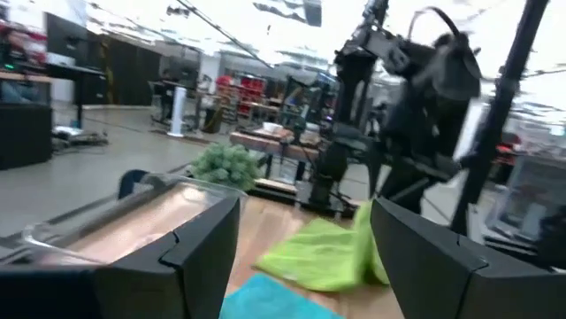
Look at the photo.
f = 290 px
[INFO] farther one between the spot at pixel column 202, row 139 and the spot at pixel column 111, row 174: the spot at pixel column 202, row 139
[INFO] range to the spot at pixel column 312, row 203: 2.5 feet
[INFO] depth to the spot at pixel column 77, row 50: 11.7 feet
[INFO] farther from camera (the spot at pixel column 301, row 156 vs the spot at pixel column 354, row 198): the spot at pixel column 301, row 156
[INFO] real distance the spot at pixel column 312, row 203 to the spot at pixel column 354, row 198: 0.4 feet
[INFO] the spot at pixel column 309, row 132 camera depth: 6.5 feet
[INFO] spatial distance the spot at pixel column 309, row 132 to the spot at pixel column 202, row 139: 11.4 feet
